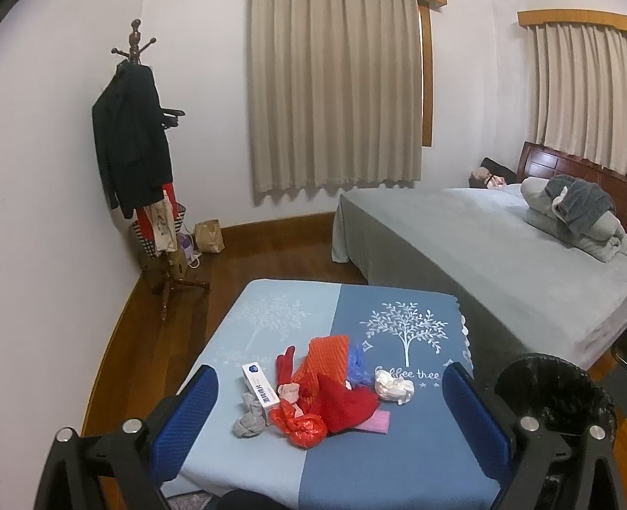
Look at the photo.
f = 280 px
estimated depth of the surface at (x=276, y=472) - 13 in.
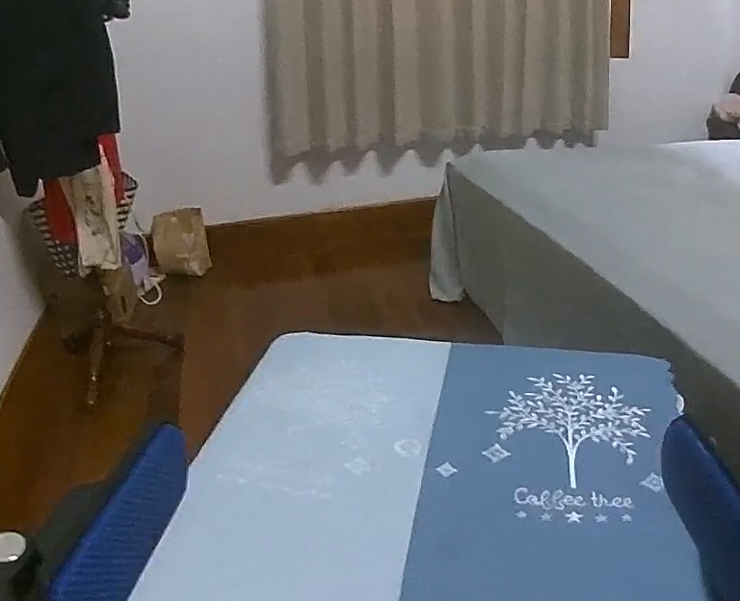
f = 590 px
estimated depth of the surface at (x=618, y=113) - 104 in.
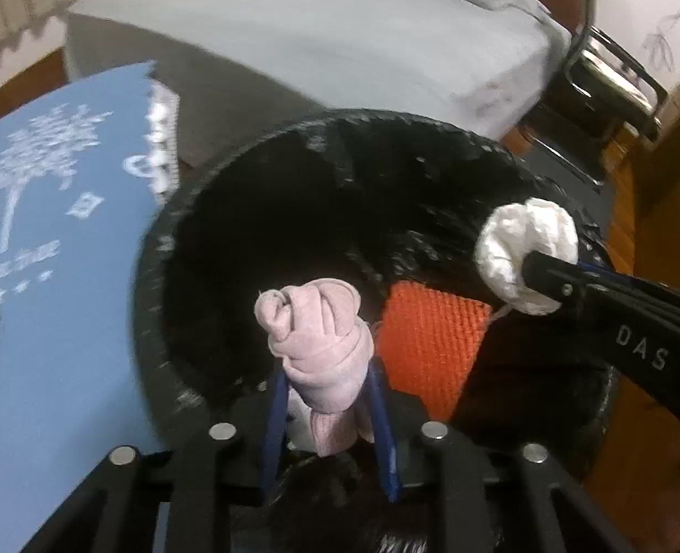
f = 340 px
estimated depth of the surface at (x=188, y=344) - 7 in.
